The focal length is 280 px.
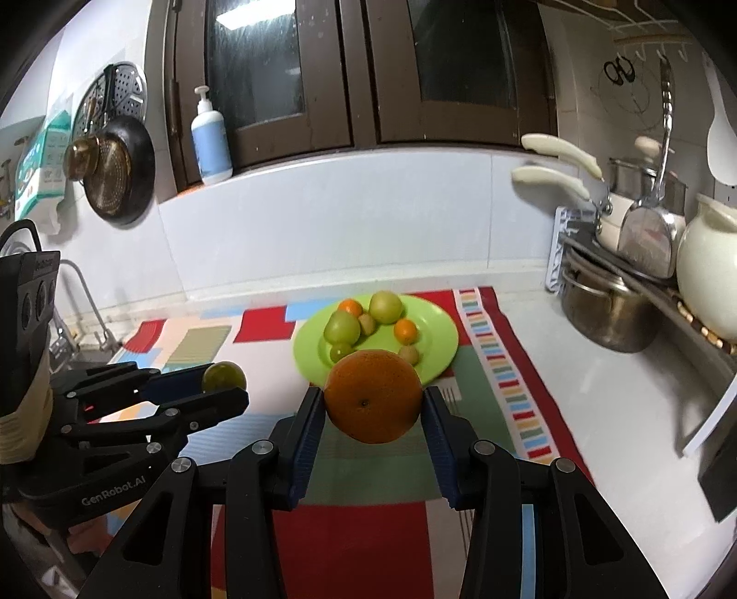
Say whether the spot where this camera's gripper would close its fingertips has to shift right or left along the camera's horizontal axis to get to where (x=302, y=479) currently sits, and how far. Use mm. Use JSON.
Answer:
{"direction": "left", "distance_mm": 23}

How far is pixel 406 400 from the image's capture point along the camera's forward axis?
0.347ft

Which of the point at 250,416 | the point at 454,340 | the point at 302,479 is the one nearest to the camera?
the point at 302,479

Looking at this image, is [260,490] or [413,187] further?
[413,187]

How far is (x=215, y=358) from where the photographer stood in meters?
0.396

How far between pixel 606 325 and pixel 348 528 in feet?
1.359

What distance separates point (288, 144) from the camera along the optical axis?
41.7 centimetres

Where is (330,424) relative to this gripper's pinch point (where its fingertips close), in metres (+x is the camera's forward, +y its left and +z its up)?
(0.155, 0.046, -0.078)

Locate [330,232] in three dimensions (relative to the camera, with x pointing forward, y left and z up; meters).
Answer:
(0.442, 0.068, 0.136)

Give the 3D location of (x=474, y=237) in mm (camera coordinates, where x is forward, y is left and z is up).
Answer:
(446, -173, 135)

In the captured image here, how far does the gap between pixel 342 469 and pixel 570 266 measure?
0.420 meters

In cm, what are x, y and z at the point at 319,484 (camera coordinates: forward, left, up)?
(22.4, 4.9, -15.4)

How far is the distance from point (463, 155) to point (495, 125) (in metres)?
0.128

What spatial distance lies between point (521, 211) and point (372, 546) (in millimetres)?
509

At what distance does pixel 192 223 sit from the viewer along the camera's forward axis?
416 millimetres

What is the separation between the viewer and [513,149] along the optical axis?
41.1cm

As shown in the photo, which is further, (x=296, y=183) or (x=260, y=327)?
(x=260, y=327)

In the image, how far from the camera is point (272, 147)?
1.368 ft

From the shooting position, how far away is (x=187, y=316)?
49.9 centimetres

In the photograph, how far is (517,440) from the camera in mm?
238

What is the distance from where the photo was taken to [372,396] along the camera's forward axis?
0.104 meters

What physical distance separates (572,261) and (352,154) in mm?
379

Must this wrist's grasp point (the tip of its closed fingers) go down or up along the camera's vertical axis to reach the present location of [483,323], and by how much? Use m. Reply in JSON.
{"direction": "up", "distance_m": 0.027}

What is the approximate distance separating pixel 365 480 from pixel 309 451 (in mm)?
172

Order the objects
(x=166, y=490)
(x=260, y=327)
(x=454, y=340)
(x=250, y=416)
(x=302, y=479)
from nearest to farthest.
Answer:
1. (x=166, y=490)
2. (x=302, y=479)
3. (x=250, y=416)
4. (x=454, y=340)
5. (x=260, y=327)

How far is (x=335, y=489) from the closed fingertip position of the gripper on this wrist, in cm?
15.3

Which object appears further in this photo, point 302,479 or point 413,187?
point 413,187
